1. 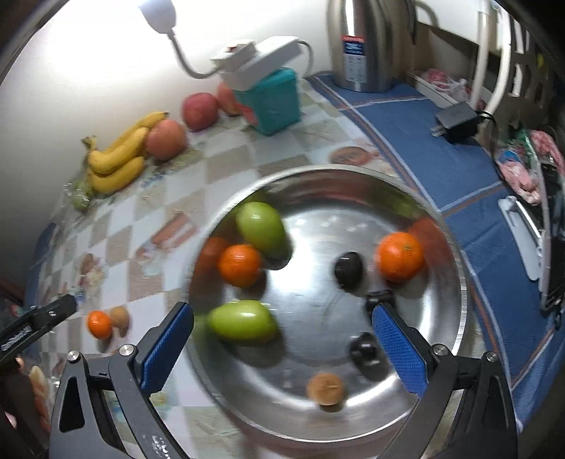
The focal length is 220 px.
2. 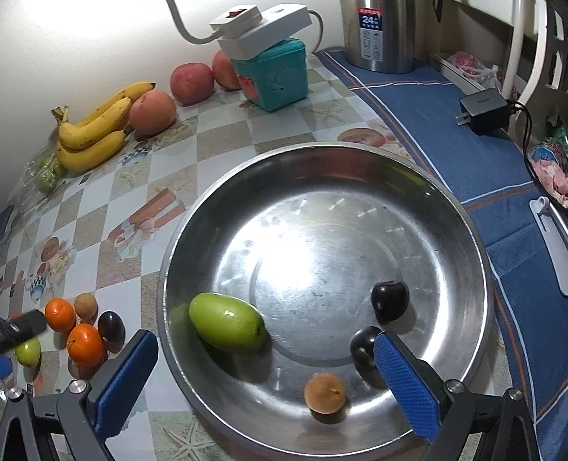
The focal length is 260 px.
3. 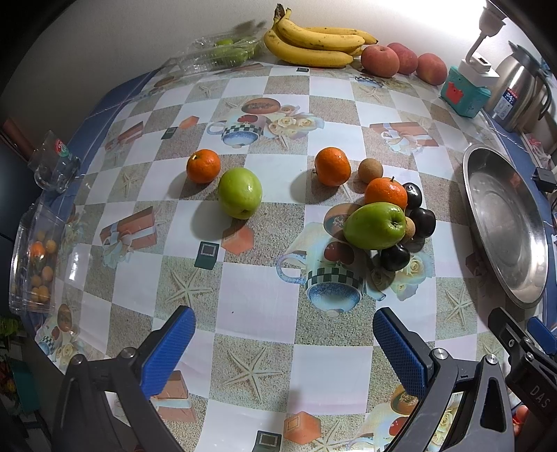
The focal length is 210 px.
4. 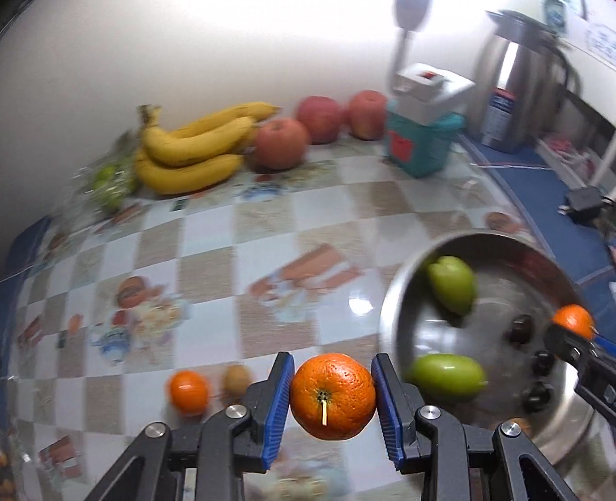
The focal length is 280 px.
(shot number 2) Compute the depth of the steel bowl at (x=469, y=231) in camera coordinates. 150 mm, roughly.
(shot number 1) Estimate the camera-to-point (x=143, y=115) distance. Its depth is about 337 mm.
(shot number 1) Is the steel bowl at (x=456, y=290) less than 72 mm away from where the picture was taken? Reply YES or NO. NO.
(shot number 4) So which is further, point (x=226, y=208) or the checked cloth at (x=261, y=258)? I think point (x=226, y=208).
